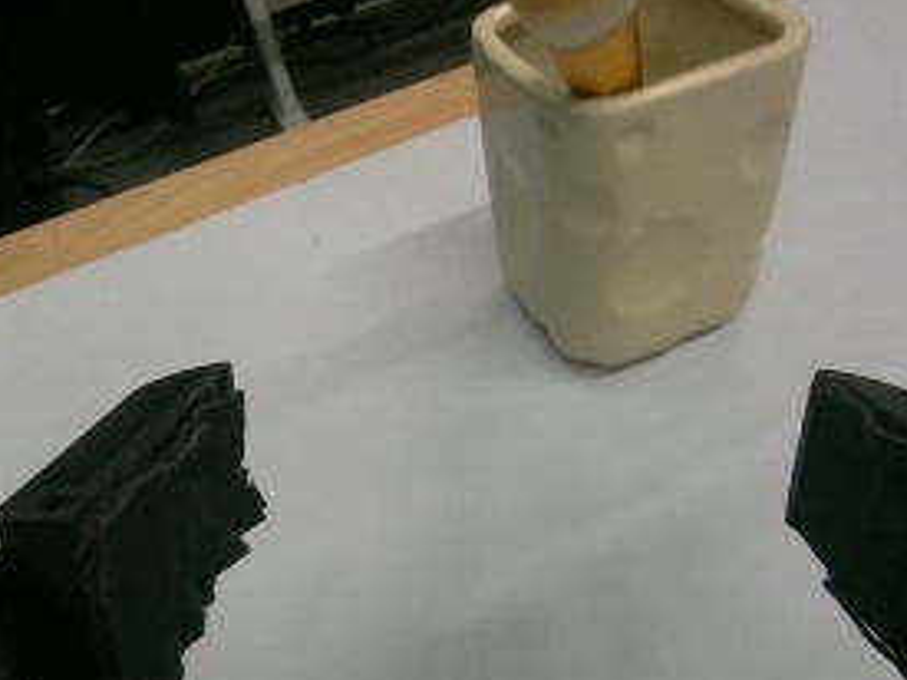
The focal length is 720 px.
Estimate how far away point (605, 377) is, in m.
0.265
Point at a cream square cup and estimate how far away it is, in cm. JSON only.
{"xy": [634, 176], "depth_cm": 19.9}
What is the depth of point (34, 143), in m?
1.655
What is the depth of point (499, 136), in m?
0.234
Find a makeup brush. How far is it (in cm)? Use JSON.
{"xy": [582, 24], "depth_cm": 16.6}
